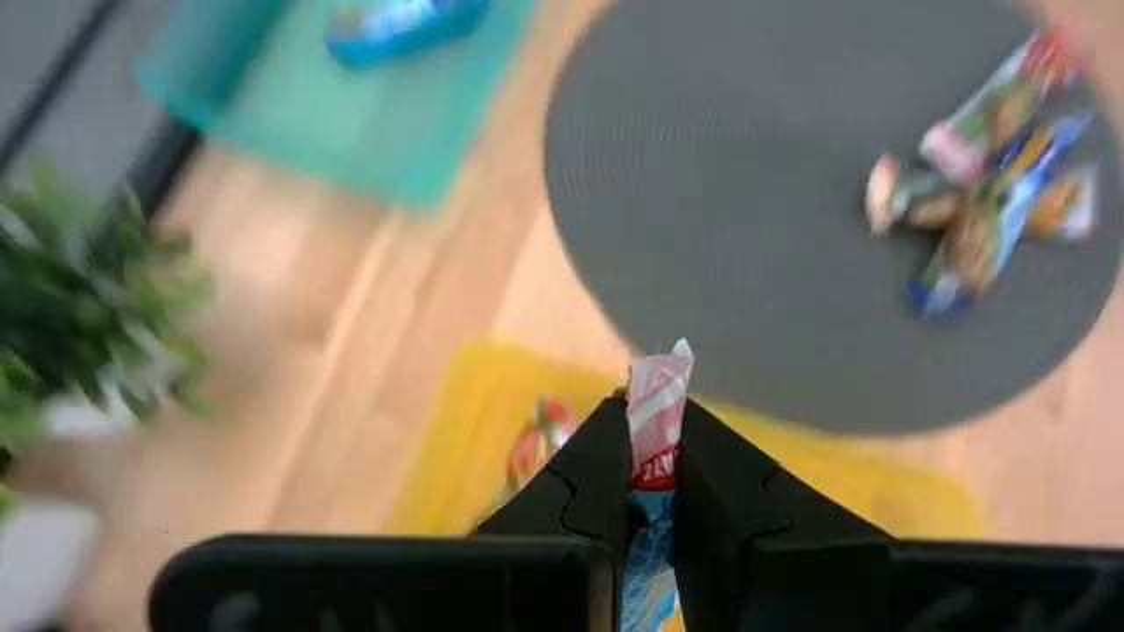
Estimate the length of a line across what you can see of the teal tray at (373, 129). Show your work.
Physical size: about 19.3 cm
Opposite edges: (165, 106), (487, 106)
Apparent size = 487 - 165 = 322 px
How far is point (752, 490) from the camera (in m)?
0.067
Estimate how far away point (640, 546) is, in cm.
8.4
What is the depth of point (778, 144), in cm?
38.0
